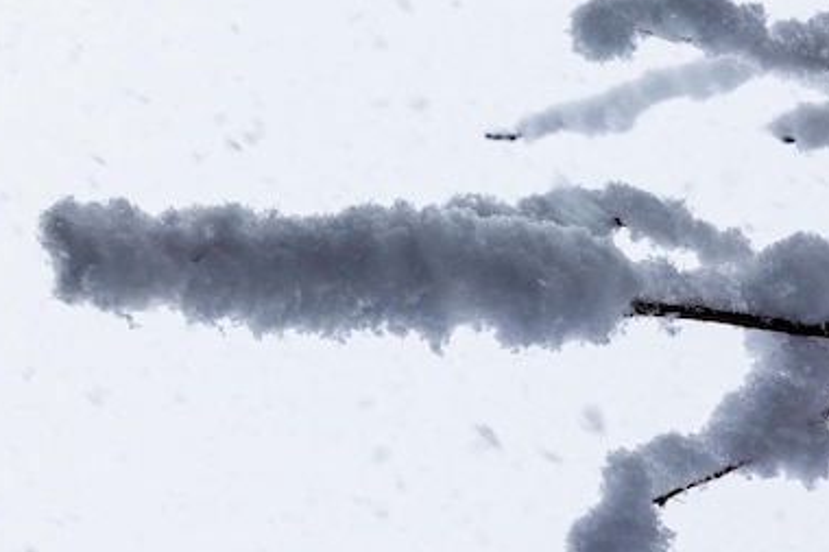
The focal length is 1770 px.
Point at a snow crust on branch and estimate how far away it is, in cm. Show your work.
Location: (354, 267)
Edge pixels: (49, 249), (638, 276)
Apparent size = √((638 - 49)² + (276 - 249)²) = 590 px
True size ≈ 17.4 cm
Distance from the camera = focal length · true size / apparent size = 1770 · 17.4 / 590 = 52.2 cm
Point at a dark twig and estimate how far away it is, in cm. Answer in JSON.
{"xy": [769, 324], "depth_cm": 60.1}
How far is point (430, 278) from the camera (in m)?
0.521
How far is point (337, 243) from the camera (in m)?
0.517
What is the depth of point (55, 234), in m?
0.499
